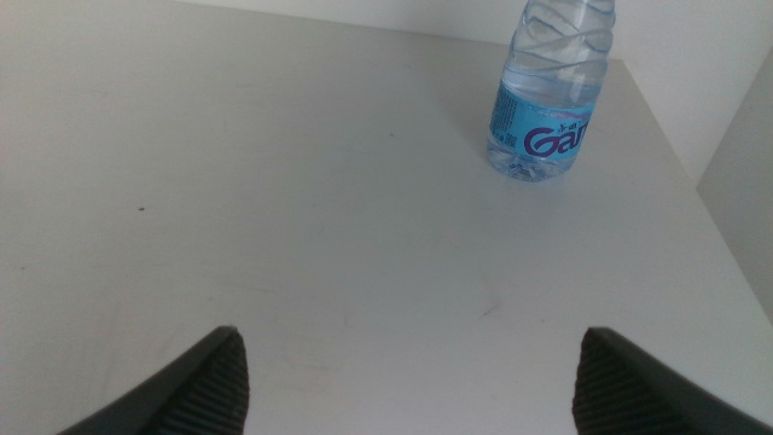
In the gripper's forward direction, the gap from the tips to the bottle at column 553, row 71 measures 0.26 m.
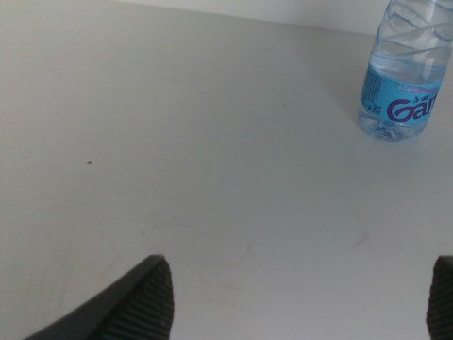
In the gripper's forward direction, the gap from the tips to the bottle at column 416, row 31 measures 0.26 m.
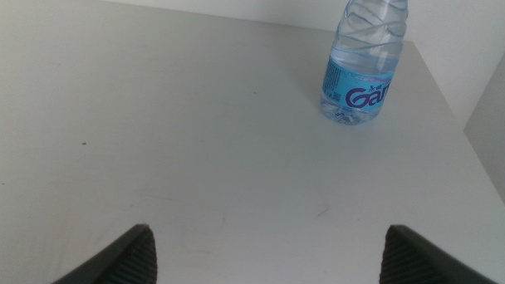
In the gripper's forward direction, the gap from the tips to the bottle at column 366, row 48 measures 0.26 m.
